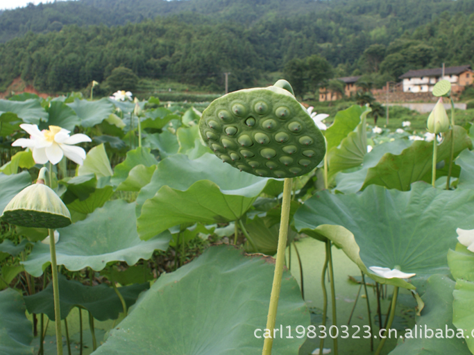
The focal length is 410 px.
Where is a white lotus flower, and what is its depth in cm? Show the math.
Pixel: (53, 144)
Edges: (14, 141), (85, 151)
Size in pixels = √((85 − 14)² + (151 − 141)²) = 72 px
Real size ≈ 16.8 cm
Depth = focal length × real size ÷ size in pixels = 410 × 16.8 ÷ 72 = 95.7 cm
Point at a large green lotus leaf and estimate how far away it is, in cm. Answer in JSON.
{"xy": [396, 226], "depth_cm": 99.1}
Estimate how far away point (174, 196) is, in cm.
91.2
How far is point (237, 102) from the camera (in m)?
0.475
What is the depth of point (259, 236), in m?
1.242
